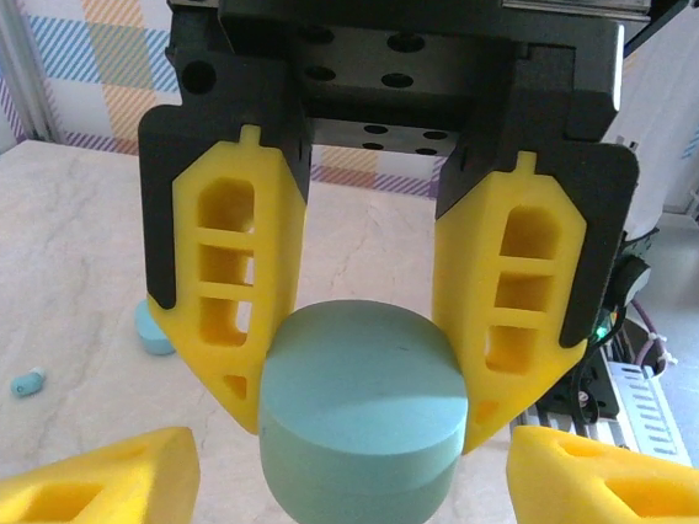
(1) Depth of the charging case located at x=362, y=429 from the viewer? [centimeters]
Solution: Approximately 7.8 cm
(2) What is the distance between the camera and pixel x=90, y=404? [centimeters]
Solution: Approximately 38.9 cm
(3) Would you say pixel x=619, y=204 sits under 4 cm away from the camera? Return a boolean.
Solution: False
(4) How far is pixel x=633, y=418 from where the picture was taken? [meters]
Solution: Approximately 0.416 m
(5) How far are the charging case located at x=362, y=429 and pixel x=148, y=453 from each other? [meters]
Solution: Approximately 0.034 m
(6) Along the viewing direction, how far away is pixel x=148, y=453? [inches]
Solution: Approximately 3.0 in
